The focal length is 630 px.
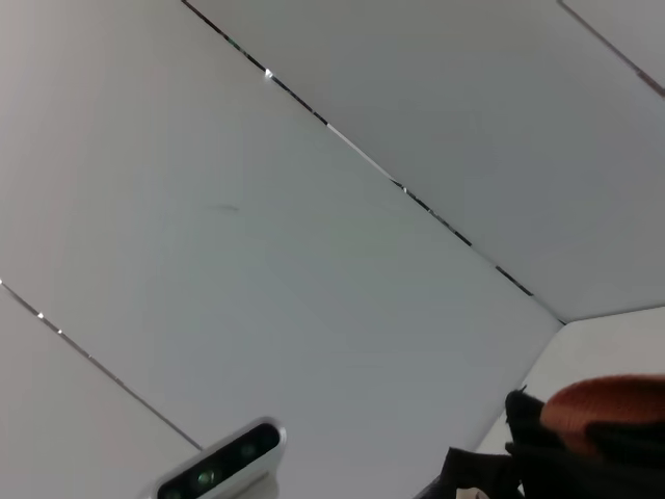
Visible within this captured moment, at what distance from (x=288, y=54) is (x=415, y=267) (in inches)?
12.00

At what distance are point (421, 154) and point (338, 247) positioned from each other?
0.16m

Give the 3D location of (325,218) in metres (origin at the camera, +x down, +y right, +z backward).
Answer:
(-0.041, -0.018, -0.797)

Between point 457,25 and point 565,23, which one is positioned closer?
point 565,23

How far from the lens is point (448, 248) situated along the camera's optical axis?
82.1 cm

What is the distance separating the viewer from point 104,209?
750 mm

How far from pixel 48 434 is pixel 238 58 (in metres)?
0.50

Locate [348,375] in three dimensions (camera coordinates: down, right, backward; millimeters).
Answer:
(153, 11, -773)

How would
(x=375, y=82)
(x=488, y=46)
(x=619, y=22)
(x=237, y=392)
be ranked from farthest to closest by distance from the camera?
(x=237, y=392) > (x=375, y=82) > (x=488, y=46) > (x=619, y=22)

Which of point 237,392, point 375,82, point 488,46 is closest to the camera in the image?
point 488,46

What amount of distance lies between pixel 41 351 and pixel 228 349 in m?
0.21

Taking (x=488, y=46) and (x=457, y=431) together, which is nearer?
(x=488, y=46)

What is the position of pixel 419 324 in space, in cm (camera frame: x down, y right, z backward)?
(9.4, 10.1, -79.9)

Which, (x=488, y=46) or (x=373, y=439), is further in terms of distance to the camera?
(x=373, y=439)

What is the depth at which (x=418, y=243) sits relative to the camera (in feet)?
2.67

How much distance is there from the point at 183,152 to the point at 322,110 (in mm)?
181

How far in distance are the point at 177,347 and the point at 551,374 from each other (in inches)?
17.44

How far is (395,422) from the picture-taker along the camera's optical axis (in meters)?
0.78

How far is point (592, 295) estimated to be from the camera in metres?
0.72

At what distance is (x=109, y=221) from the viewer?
0.75 m

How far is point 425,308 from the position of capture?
2.636ft

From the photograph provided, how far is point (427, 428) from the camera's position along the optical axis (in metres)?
0.78

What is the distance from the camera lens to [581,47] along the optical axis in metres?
0.46
